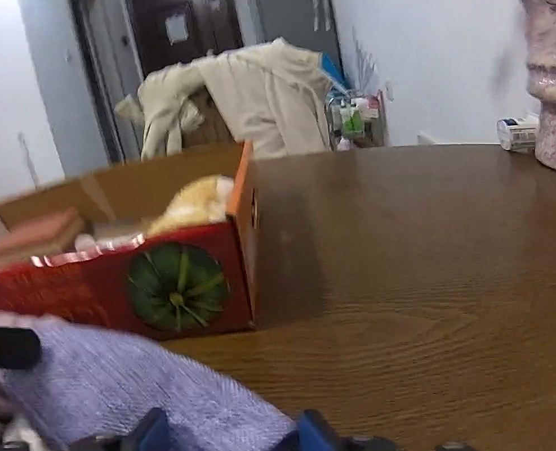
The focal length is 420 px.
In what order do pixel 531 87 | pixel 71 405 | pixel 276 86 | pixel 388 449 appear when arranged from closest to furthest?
1. pixel 388 449
2. pixel 71 405
3. pixel 531 87
4. pixel 276 86

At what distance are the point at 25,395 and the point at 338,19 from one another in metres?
2.967

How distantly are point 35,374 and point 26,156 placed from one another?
2.981m

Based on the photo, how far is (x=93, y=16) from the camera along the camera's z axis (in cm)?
355.2

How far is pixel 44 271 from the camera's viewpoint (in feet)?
0.710

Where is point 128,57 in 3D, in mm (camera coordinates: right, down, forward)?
(-1564, -1947, 4198)

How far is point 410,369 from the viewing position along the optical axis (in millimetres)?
192

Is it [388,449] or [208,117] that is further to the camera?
[208,117]

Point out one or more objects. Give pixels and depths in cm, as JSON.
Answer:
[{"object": "lavender towel", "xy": [142, 392], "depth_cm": 14.4}]

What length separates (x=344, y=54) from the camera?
2669 millimetres

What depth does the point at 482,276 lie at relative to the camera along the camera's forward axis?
262mm

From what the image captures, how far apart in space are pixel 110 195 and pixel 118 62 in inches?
162.34

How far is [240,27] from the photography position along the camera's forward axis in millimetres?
4311

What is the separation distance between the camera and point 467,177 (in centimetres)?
45.5

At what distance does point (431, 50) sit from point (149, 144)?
0.881m

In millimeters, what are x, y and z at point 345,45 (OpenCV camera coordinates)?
(460, -1220, 2601)

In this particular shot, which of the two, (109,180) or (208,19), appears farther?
(208,19)

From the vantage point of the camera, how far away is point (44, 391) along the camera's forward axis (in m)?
0.138
